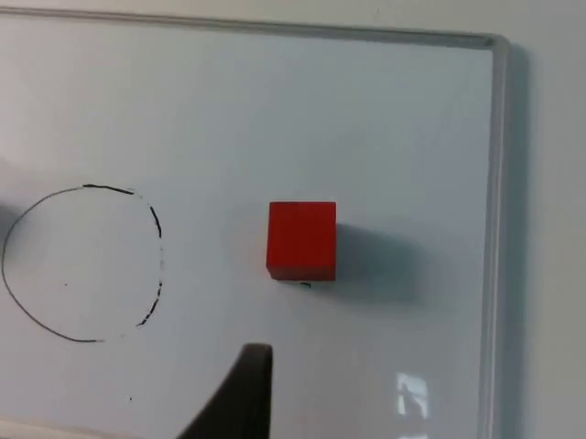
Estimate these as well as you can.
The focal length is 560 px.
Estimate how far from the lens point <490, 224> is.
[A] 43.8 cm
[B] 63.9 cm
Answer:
A
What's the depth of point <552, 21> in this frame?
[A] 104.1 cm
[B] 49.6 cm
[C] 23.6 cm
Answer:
B
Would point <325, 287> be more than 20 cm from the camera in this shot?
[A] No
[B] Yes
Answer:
B
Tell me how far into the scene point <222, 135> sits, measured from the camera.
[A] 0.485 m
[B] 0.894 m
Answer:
A
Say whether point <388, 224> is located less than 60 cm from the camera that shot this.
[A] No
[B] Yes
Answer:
B
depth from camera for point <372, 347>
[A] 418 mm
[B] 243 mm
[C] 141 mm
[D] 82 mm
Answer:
A
